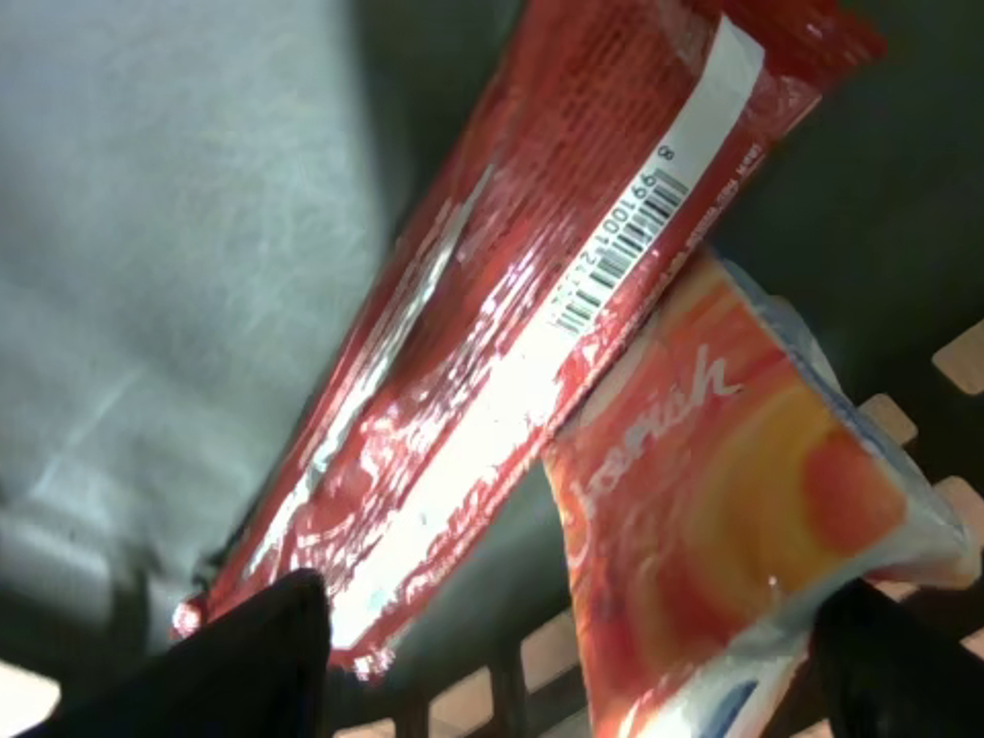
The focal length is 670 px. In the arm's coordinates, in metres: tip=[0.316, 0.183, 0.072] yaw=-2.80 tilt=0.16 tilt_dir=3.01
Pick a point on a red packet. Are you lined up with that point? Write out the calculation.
Red packet: pixel (644, 99)
Spot straight below the gripper: (557, 604)
Gap right in the picture ≈ 0.017 m
Gap up in the picture ≈ 0.062 m
Picture right, in the arm's axes = (cos(yaw), sin(yaw)) = (cos(-2.80), sin(-2.80)) = (-0.942, -0.335)
Picture up, in the arm's axes = (-sin(yaw), cos(yaw)) = (0.335, -0.942)
Move = gap right × picture right + gap up × picture up = 0.017 × (-0.942, -0.335) + 0.062 × (0.335, -0.942) = (0.005, -0.064) m
Goal = tip + move = (0.316, 0.183) + (0.005, -0.064) = (0.321, 0.119) m
Length of the move = √(0.005² + (-0.064)²) = 0.064 m
Lined up (within 0.02 m)? 0.064 ≥ 0.02, so no
